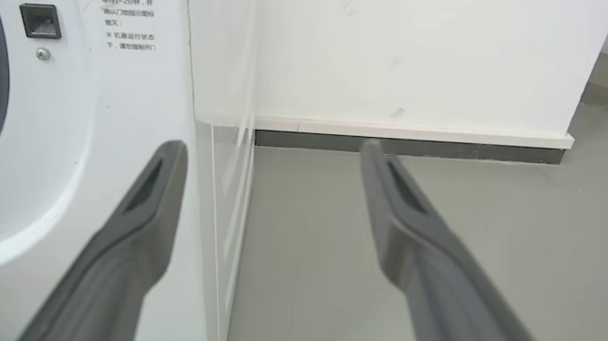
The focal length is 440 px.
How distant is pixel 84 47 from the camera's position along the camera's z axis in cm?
25.8

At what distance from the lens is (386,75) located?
0.915m

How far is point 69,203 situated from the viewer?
0.329m

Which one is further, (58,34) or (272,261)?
(272,261)

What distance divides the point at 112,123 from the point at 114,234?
8.99 inches

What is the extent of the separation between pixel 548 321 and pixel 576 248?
0.200 metres

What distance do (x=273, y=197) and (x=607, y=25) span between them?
716mm

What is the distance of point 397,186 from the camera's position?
0.100 m

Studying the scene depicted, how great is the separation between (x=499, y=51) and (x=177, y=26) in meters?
0.799

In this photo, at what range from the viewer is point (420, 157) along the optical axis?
3.381 ft

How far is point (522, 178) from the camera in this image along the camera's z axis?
39.44 inches

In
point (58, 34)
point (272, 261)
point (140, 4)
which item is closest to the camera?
point (140, 4)

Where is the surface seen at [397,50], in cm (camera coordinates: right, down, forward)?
(18.4, -23.9, 88.2)

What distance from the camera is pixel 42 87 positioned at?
0.292 m

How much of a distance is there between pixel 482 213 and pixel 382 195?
86.8 centimetres

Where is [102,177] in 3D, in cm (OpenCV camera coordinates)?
(-14.6, 0.5, 31.4)

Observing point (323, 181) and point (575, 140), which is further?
point (575, 140)

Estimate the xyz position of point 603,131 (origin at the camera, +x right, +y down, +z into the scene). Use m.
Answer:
(0.763, -0.103, 1.184)

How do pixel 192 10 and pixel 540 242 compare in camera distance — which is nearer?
pixel 192 10

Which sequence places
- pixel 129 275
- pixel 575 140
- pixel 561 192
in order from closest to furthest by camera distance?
1. pixel 129 275
2. pixel 561 192
3. pixel 575 140

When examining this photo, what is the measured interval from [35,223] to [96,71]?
0.575 ft

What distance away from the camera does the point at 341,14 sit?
844 mm

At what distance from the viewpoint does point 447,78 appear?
3.011ft
